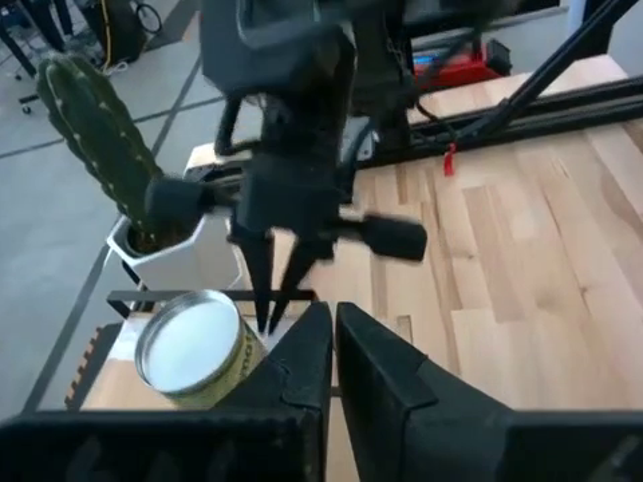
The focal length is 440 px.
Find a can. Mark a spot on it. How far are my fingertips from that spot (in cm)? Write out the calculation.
Where the fingertips would meet: pixel (333, 321), depth ≈ 11.0 cm
Can: pixel (198, 350), depth ≈ 24.6 cm
Ahead = object depth − fingertip depth = 24.6 − 11.0 = 13.6 cm
Right of the fingertips ≈ -6.3 cm
Down from the fingertips ≈ 4.1 cm
Distance = √(ahead² + right² + down²) = √(13.6² + (-6.3)² + 4.1²) = 15.5 cm
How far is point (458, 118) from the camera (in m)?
0.680
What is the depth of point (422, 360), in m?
0.074
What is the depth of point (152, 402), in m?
0.346
